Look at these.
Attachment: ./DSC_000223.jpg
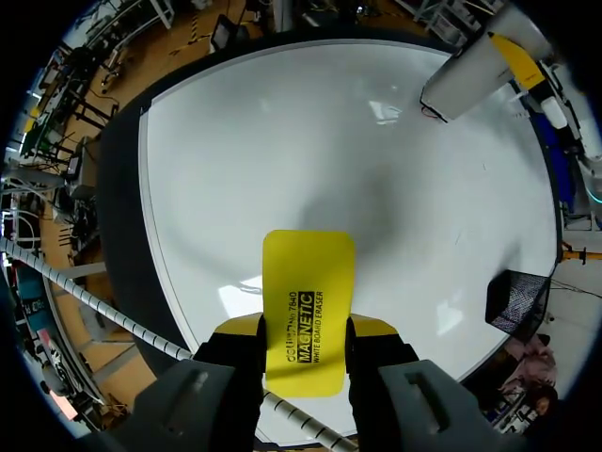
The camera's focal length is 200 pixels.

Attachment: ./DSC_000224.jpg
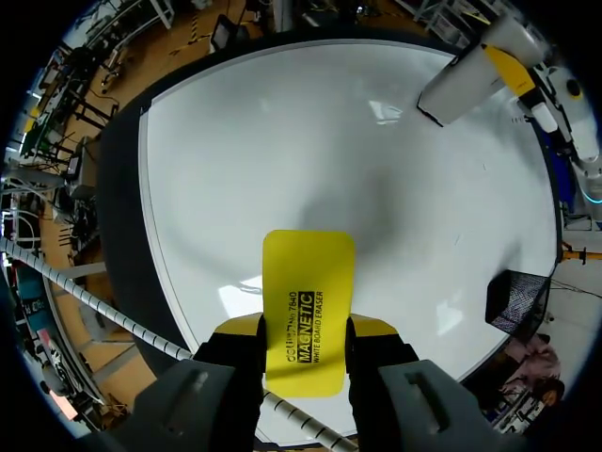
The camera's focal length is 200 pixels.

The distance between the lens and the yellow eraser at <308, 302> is 3.6 in.
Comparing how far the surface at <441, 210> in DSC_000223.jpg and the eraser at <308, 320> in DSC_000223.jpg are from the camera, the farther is the surface at <441, 210> in DSC_000223.jpg.
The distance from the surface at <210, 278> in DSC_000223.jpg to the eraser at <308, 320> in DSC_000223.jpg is 5.2 in.
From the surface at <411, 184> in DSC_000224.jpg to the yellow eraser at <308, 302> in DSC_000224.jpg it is 6.6 in.
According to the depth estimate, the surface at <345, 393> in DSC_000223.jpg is 7.3 in from the camera.
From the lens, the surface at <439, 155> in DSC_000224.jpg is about 7.4 in away.
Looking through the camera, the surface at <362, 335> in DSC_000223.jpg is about 3.1 in away.
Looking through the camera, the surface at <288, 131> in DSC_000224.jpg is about 7.2 in away.
